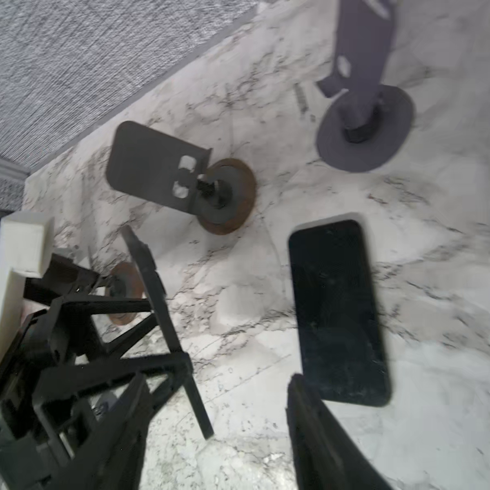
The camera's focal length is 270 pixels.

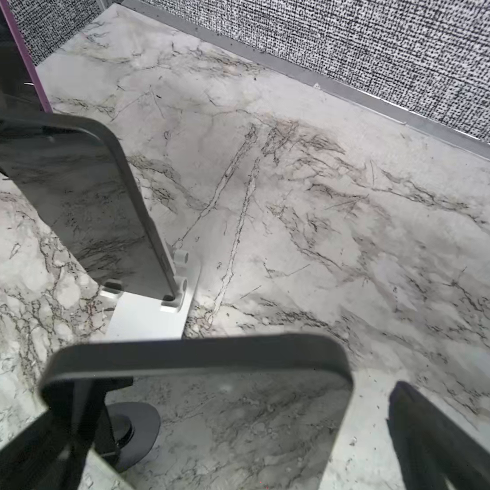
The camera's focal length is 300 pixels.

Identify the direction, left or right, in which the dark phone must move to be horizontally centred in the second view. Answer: right
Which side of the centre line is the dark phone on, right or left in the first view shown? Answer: right
